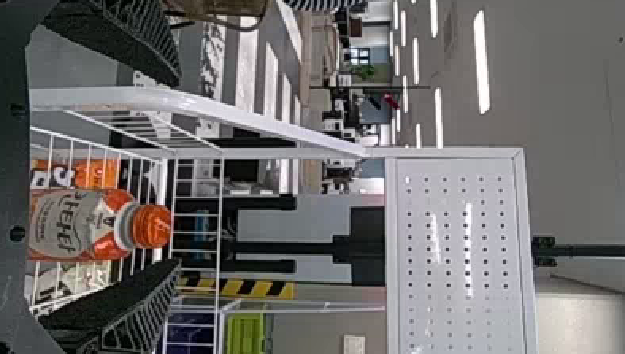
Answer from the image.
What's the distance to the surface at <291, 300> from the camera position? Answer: It's roughly 208.7cm from the lens.
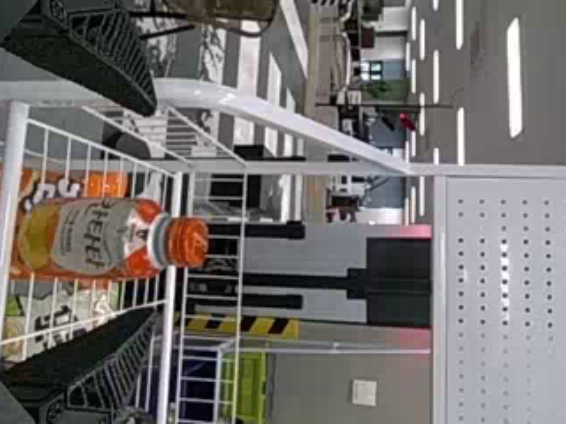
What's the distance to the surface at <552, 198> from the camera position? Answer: It's roughly 43.4cm from the lens.
